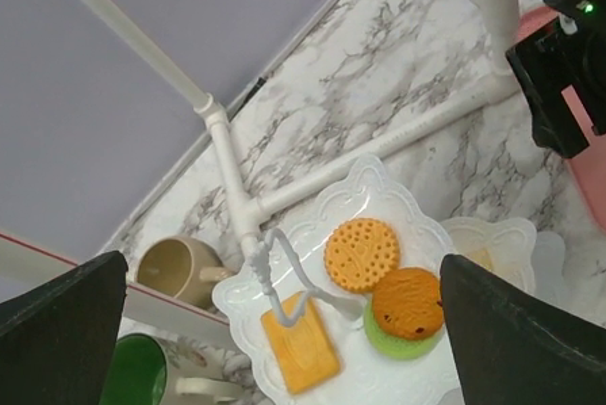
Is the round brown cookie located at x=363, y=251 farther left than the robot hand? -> No
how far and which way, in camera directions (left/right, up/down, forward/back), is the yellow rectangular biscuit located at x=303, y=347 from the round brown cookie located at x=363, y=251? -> 0.037 m to the left, 0.059 m down, 0.003 m back
